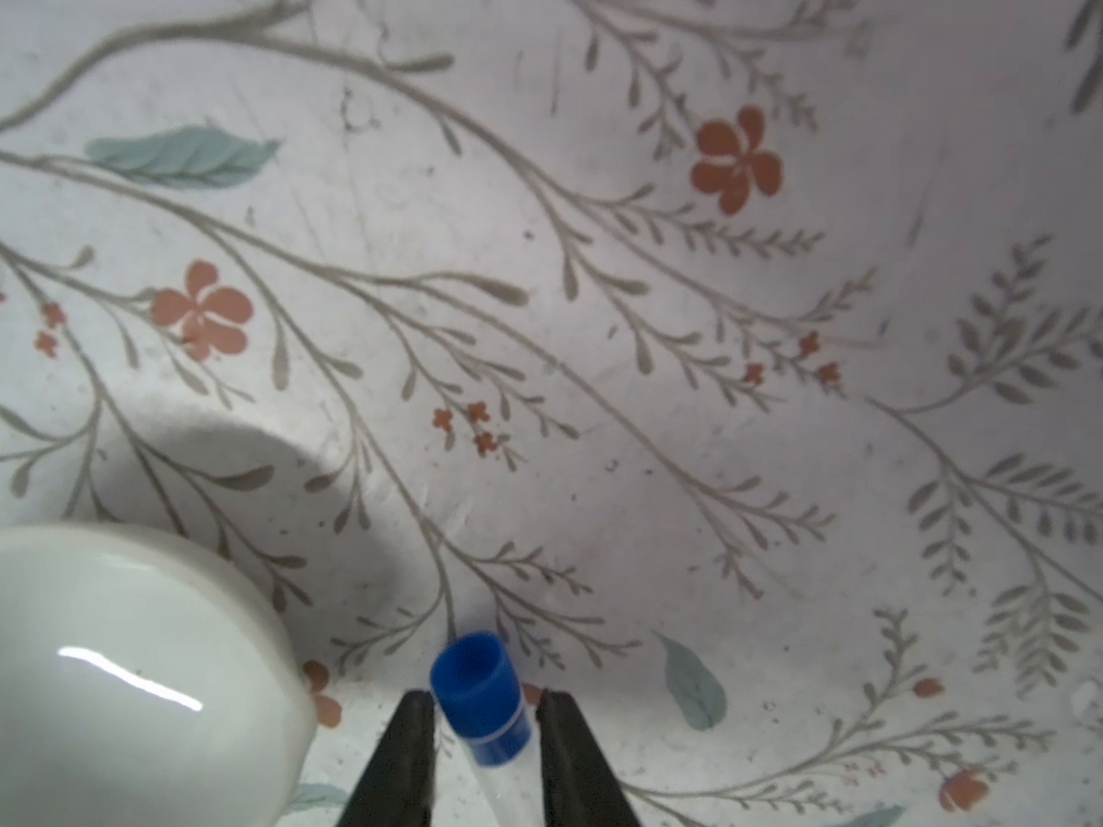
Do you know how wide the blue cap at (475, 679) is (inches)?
0.6 in
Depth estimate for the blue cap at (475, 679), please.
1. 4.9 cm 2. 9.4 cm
2
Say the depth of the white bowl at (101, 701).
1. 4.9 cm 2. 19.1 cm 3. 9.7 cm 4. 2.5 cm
3
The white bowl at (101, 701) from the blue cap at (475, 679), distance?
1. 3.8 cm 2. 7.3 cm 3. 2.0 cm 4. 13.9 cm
2
